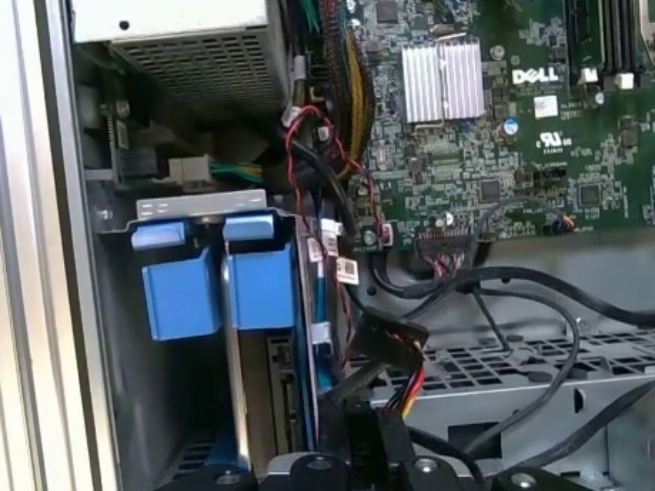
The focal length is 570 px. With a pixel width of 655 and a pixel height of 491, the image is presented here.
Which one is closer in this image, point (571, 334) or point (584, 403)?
point (584, 403)

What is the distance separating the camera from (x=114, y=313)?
0.642ft

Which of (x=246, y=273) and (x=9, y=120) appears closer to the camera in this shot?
(x=246, y=273)

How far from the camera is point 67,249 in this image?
180 mm

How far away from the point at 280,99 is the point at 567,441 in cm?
20.9

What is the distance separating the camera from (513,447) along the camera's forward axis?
9.93 inches

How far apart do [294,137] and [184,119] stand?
2.29 inches

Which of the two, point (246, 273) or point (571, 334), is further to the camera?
point (571, 334)

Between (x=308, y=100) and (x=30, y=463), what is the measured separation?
11.30 inches

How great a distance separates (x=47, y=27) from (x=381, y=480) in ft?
0.536

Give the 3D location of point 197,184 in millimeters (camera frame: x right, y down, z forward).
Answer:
(-57, -27, 249)

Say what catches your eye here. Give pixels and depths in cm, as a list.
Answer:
- black connector (386, 346): 19.2 cm

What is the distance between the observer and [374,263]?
329 millimetres

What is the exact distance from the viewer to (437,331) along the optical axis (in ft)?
1.120

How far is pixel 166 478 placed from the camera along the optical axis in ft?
0.785

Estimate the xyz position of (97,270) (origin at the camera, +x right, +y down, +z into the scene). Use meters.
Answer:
(-0.076, 0.008, 0.185)

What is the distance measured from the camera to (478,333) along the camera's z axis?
0.341 m

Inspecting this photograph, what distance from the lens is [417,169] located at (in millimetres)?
321
